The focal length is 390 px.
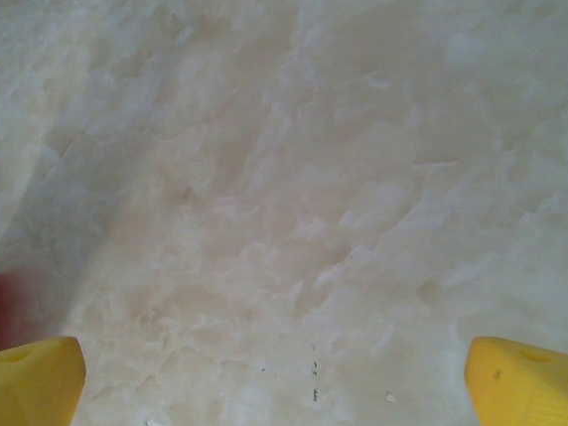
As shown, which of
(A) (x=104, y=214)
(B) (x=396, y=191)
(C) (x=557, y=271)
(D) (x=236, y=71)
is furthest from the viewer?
(A) (x=104, y=214)

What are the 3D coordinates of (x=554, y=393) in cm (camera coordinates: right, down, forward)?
(4.6, 3.1, 6.8)

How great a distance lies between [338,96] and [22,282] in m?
0.298

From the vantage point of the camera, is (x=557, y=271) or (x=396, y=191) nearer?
(x=557, y=271)

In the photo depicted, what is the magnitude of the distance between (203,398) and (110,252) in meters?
0.128

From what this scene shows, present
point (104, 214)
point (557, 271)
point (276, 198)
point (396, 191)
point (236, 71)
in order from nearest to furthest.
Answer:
1. point (557, 271)
2. point (396, 191)
3. point (276, 198)
4. point (236, 71)
5. point (104, 214)

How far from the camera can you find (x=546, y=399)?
0.229 ft

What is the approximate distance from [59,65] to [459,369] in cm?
40.3

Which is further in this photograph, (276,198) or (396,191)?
(276,198)

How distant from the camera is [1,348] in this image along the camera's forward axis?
31.7 cm

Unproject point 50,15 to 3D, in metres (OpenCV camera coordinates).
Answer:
(-0.233, -0.197, 0.377)

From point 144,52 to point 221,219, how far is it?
0.166 metres

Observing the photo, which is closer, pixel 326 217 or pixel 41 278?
pixel 326 217

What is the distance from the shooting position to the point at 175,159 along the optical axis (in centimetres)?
28.4

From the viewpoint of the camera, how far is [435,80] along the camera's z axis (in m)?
0.223

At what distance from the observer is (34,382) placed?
2.95 inches

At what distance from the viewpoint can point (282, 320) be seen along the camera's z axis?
0.757ft

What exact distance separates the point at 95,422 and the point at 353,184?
0.240 m

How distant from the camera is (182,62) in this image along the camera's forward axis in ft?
0.980

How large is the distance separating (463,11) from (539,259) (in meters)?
0.144

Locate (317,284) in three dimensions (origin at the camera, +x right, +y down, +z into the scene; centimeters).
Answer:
(1.9, 4.1, 22.7)

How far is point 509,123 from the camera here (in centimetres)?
20.4

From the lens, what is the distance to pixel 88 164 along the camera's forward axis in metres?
0.317
